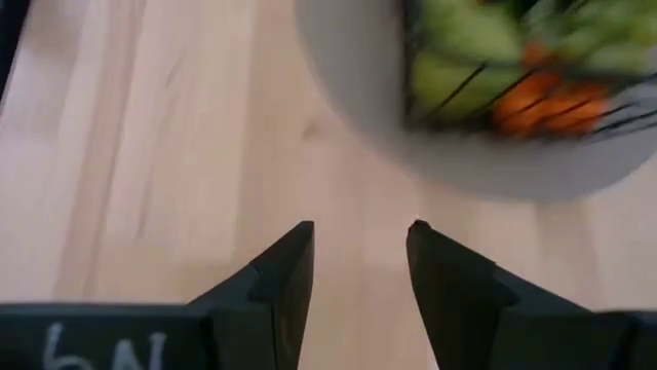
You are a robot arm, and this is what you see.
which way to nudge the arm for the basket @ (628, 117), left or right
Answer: Right.
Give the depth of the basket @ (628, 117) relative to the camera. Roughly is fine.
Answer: 29 centimeters.
